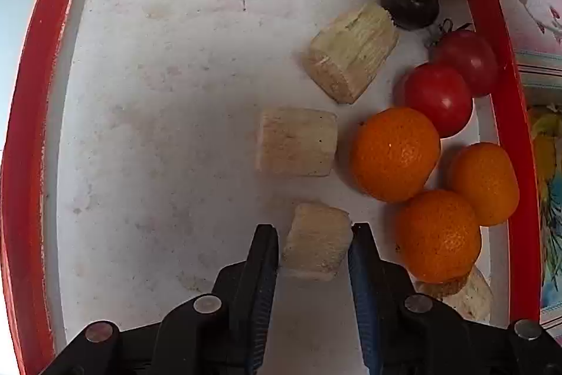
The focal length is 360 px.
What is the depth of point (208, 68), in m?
0.142
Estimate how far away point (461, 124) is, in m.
0.137
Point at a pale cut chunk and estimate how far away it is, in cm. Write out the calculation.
Location: (317, 240)
Edge pixels: (303, 279), (329, 206)
Size in the image = √((329 − 303)² + (279 − 206)²) = 77 px
Physical size ≈ 2.5 cm
Distance = focal length × physical size ÷ size in the image = 360 × 2.5 ÷ 77 = 11.7 cm
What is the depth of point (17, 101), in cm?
9.6
